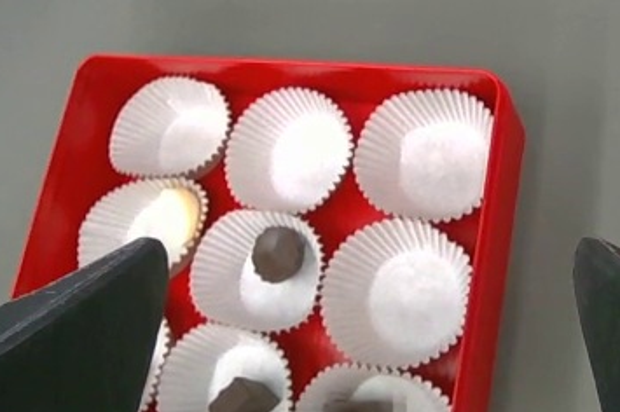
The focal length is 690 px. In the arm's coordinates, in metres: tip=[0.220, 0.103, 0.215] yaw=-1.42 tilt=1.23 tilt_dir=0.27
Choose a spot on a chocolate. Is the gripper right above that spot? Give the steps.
Chocolate: at (243, 402)
Spot straight below the gripper: (509, 332)
Offset right in the image ≈ -0.129 m
Offset up in the image ≈ -0.033 m
Image right, in the arm's axes = (cos(yaw), sin(yaw)) = (cos(-1.42), sin(-1.42)) = (0.150, -0.989)
Image up, in the arm's axes = (-sin(yaw), cos(yaw)) = (0.989, 0.150)
Move = offset right × image right + offset up × image up = -0.129 × (0.150, -0.989) + (-0.033) × (0.989, 0.150) = (-0.052, 0.123) m
Target = tip + move = (0.220, 0.103) + (-0.052, 0.123) = (0.168, 0.226) m
Distance to move = √((-0.052)² + 0.123²) = 0.134 m
Lined up (within 0.02 m)? 0.134 ≥ 0.02, so no
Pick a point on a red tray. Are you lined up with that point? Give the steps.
Red tray: at (81, 175)
Spot straight below the gripper: (509, 332)
Offset right in the image ≈ -0.235 m
Offset up in the image ≈ 0.091 m
Image right, in the arm's axes = (cos(yaw), sin(yaw)) = (cos(-1.42), sin(-1.42)) = (0.150, -0.989)
Image up, in the arm's axes = (-sin(yaw), cos(yaw)) = (0.989, 0.150)
Move = offset right × image right + offset up × image up = -0.235 × (0.150, -0.989) + 0.091 × (0.989, 0.150) = (0.055, 0.246) m
Target = tip + move = (0.220, 0.103) + (0.055, 0.246) = (0.275, 0.349) m
Distance to move = √(0.055² + 0.246²) = 0.252 m
Lined up (within 0.02 m)? 0.252 ≥ 0.02, so no
